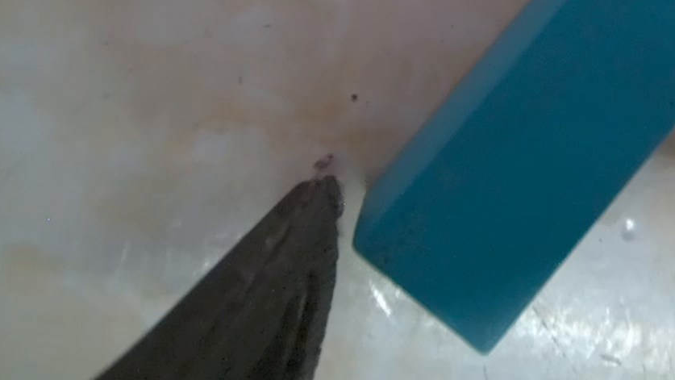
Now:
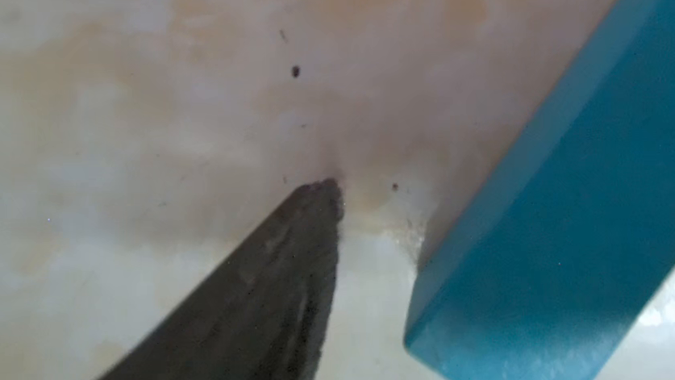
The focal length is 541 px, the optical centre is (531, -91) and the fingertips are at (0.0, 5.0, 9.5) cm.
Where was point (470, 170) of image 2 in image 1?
[431, 87]
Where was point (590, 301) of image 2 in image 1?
[536, 223]
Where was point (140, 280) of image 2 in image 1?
[72, 179]
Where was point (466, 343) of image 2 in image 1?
[413, 258]
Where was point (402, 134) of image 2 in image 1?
[367, 44]
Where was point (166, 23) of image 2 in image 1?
out of view
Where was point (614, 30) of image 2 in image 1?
out of view
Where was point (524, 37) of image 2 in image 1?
out of view
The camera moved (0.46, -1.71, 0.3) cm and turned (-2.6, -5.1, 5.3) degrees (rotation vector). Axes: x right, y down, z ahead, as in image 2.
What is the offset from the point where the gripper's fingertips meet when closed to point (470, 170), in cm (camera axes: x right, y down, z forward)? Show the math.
Match in image 1: (431, 87)
Lens distortion: small
Corrected for the turn = (431, 87) rotated by (2.6, 5.1, -5.3) degrees = (496, 64)
Shift in y = 64 - 170 = -106 px
Pixels from centre = 64 - (-91) = 155 px
Depth = (focal length * move down - pixels from centre * move ahead) / shift = (541 * (-1.71) - 155 * 0.3) / (-106) = (-925.11 - 46.5) / (-106) = -971.61 / (-106) = 9.2 cm
Right of the camera ≈ -1.0 cm
Down from the camera ≈ 4.2 cm
From the fingertips = (right, down, depth) - fingertips = (-1.0, 4.2, 9.2) - (0.0, 5.0, 9.5) = (-1.0, -0.8, -0.3) cm
If I closed now, would that point be between the fingertips? yes
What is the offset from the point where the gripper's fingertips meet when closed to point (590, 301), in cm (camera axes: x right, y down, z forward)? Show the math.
Match in image 1: (536, 223)
Lens distortion: small
Corrected for the turn = (536, 223) rotated by (2.6, 5.1, -5.3) degrees = (611, 189)
Shift in y = 189 - 301 = -112 px
Pixels from centre = 189 - (-91) = 280 px
Depth = (focal length * move down - pixels from centre * move ahead) / shift = (541 * (-1.71) - 280 * 0.3) / (-112) = (-925.11 - 84) / (-112) = -1009.11 / (-112) = 9.0 cm
Right of the camera ≈ 1.0 cm
Down from the camera ≈ 6.1 cm
From the fingertips = (right, down, depth) - fingertips = (1.0, 6.1, 9.0) - (0.0, 5.0, 9.5) = (1.0, 1.1, -0.5) cm
If I closed now, would that point be between the fingertips? yes
